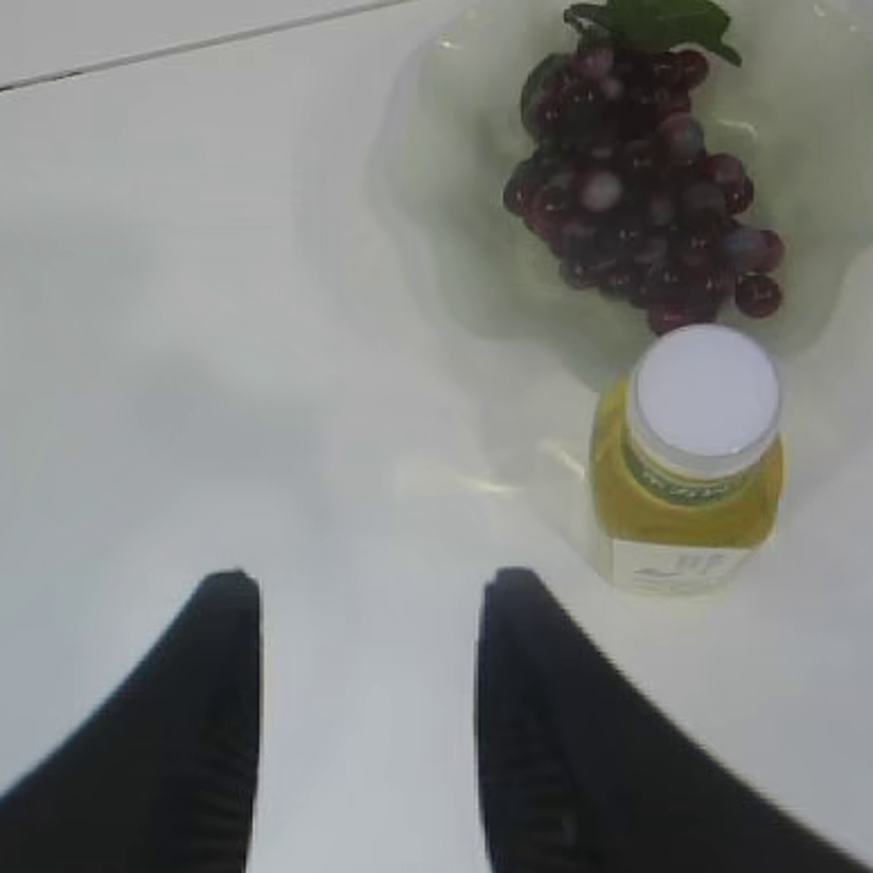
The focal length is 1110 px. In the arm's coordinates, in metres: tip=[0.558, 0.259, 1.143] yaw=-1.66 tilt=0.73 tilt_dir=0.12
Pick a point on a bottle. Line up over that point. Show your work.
Bottle: pixel (695, 463)
Where the gripper would land: (518, 731)
Offset right in the image ≈ 0.059 m
Offset up in the image ≈ 0.066 m
Image right, in the arm's axes = (cos(yaw), sin(yaw)) = (cos(-1.66), sin(-1.66)) = (-0.089, -0.996)
Image up, in the arm's axes = (-sin(yaw), cos(yaw)) = (0.996, -0.089)
Move = offset right × image right + offset up × image up = 0.059 × (-0.089, -0.996) + 0.066 × (0.996, -0.089) = (0.060, -0.065) m
New position = tip + move = (0.558, 0.259) + (0.060, -0.065) = (0.618, 0.194) m
Distance to move = √(0.060² + (-0.065)²) = 0.088 m
Lined up before moving (within 0.02 m)? 0.088 ≥ 0.02, so no
